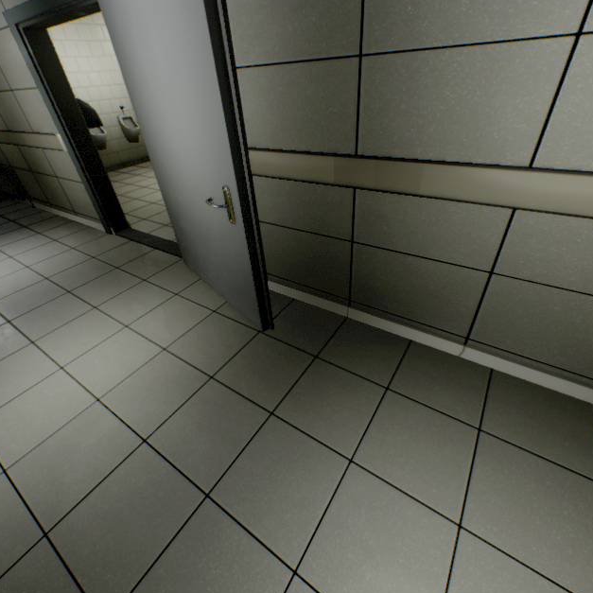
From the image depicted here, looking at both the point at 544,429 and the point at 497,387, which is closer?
the point at 544,429

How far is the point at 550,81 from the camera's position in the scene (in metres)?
1.14

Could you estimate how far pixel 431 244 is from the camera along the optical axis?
1.72m

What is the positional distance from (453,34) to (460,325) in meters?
1.47

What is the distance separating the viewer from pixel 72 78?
19.6 feet

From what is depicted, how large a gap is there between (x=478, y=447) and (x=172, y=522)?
1498 millimetres

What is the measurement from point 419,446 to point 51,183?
5.54 m

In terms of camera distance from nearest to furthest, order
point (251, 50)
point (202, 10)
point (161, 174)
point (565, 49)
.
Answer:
point (565, 49), point (202, 10), point (251, 50), point (161, 174)

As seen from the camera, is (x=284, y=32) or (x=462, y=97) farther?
(x=284, y=32)

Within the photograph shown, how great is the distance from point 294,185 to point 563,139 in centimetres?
137

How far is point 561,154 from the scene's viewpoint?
1229mm

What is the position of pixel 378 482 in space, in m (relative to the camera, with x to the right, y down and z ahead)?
(0.39, 0.88, 1.43)

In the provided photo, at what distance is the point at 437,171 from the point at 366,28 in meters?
0.72

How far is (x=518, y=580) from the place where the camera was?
1.14 meters

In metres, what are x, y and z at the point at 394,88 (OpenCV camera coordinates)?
(0.47, -0.99, 1.43)

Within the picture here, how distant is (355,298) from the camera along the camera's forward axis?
226cm

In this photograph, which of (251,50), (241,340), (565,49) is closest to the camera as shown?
(565,49)

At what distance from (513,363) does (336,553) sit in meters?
1.43

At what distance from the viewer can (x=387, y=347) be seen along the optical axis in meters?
2.10

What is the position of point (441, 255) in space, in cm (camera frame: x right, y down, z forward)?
(83, -23, 173)

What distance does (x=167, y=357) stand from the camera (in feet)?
7.12

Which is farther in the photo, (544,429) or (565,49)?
(544,429)

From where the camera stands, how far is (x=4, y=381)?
2.09 m
